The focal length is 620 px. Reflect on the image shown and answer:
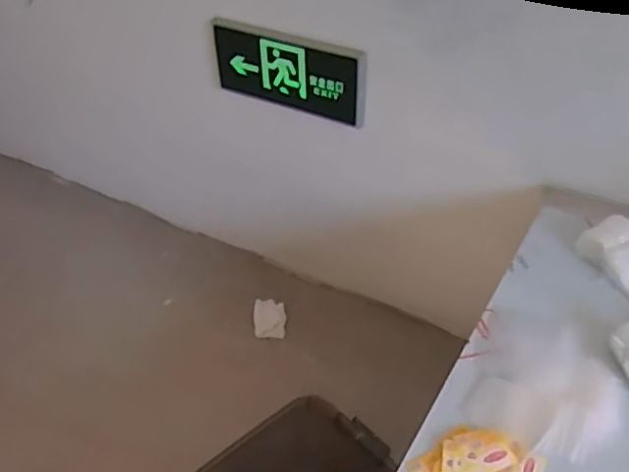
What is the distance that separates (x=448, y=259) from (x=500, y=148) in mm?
264

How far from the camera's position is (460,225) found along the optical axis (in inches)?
53.39

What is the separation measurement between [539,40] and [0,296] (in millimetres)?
1365

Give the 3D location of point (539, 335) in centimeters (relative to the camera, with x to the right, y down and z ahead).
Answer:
(28.8, 12.8, 79.8)

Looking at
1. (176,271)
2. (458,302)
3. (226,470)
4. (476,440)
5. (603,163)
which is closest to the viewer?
(476,440)

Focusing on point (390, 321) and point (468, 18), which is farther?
point (390, 321)

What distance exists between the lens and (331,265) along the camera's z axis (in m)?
1.648

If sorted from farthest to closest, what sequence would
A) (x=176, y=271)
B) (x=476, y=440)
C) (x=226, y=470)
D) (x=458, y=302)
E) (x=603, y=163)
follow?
(x=176, y=271) > (x=458, y=302) > (x=603, y=163) > (x=226, y=470) > (x=476, y=440)

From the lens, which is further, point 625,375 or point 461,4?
point 461,4

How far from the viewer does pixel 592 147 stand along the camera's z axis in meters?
1.257

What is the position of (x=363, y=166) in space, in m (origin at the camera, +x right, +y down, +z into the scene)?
(0.118, -0.168, 1.510)

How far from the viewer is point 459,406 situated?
73.5 cm

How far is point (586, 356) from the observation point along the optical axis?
767mm

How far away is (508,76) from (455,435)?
0.856m

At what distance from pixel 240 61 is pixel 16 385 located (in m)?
0.963

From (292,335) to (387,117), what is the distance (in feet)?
1.815

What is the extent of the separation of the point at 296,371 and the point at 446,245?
1.431 ft

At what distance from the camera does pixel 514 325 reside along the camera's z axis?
81.8cm

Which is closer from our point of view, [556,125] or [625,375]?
[625,375]

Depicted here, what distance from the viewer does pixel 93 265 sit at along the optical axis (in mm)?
1707

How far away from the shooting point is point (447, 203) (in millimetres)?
1373

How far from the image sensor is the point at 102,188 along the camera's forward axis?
212.9cm

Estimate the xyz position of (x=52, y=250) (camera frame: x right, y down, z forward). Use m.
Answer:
(-0.714, 0.039, 1.699)
